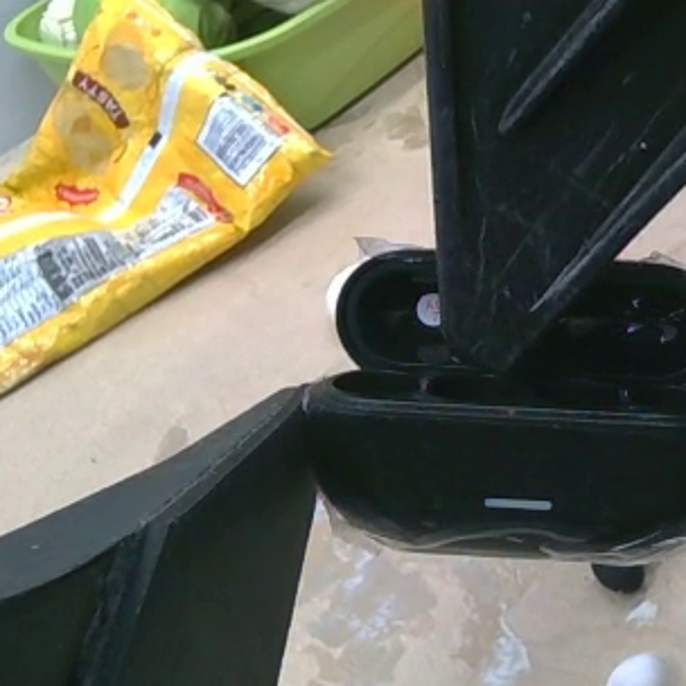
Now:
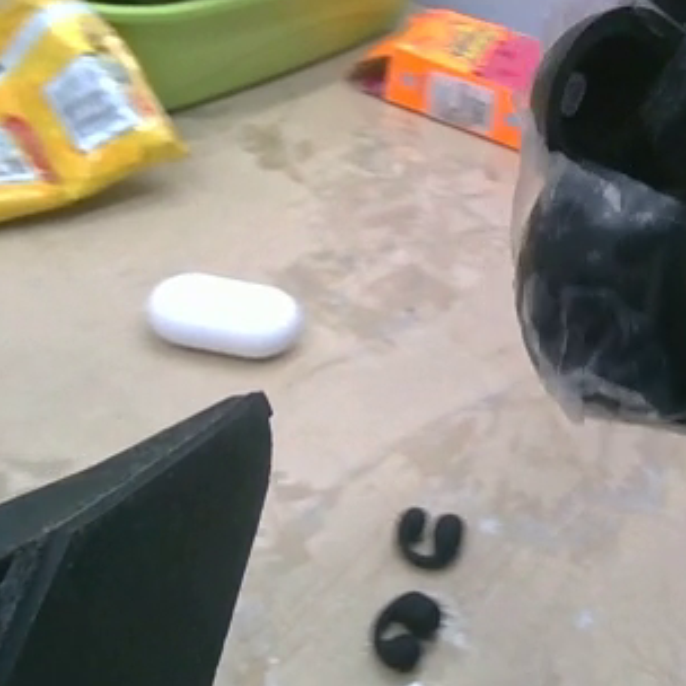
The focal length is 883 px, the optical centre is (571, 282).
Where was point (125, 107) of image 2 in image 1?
[265, 133]
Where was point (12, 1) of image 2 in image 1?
[148, 72]
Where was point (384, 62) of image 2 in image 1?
hidden
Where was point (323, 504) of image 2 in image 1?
hidden
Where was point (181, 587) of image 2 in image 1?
on the gripper
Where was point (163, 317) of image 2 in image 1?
hidden
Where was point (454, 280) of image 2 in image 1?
hidden
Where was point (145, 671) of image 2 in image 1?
on the gripper
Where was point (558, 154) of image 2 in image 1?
moved
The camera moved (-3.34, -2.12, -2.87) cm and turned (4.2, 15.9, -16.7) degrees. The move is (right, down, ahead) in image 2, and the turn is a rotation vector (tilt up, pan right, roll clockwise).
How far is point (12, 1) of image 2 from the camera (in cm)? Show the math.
Same point in image 1: (148, 72)
Lens distortion: too large to triangulate
Depth ≈ 44.5 cm
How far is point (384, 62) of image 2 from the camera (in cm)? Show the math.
Same point in image 1: hidden, so can't triangulate
Depth ≈ 62.5 cm
